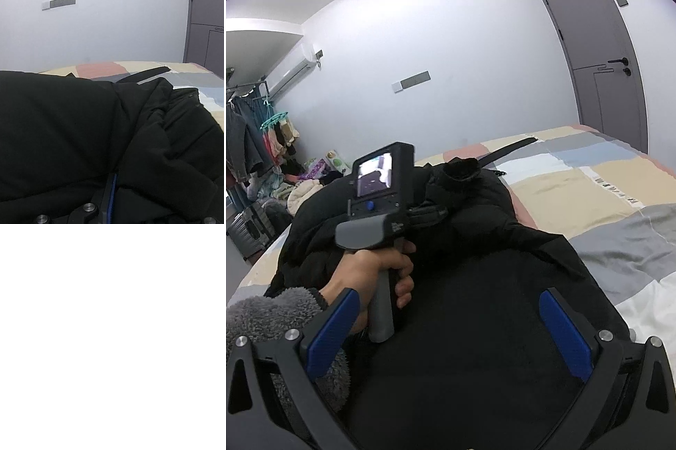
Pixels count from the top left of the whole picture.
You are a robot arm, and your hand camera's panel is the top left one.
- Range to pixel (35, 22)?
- 126.3 cm
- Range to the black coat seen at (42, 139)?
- 10.4 cm
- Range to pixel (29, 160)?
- 9.6 cm
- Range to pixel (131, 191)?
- 8.2 cm
